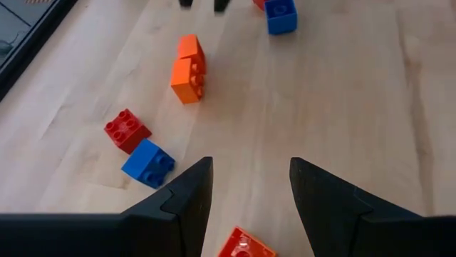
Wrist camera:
Would a depth camera at this viewpoint give the small orange block seen at (243, 245) a lesser depth reading than the red block seen at (127, 131)?
Options: no | yes
=> yes
Suppose both were swapped for identical balls at the same spots. Which ball would appear tinier, the small orange block seen at (243, 245) or the red block seen at (127, 131)?
Options: the small orange block | the red block
=> the red block
If a cursor moved straight across the picture from left to right, would it pass the small orange block seen at (243, 245) before the red block seen at (127, 131)?
Options: yes | no
=> no
Sweeping a sheet leftward across the whole view, which ends up covered last: the small blue block seen at (149, 163) or the small orange block seen at (243, 245)?
Options: the small blue block | the small orange block
=> the small blue block
If the gripper needs to reach the red block seen at (127, 131), does it go right or left from the camera's viewpoint?
Options: left | right
=> left
